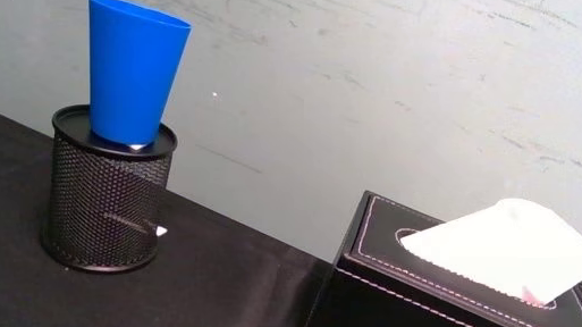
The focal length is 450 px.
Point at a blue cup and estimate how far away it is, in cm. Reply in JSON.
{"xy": [137, 41], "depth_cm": 26.0}
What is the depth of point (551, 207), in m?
0.59
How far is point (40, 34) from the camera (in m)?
0.77
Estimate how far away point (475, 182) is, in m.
0.61
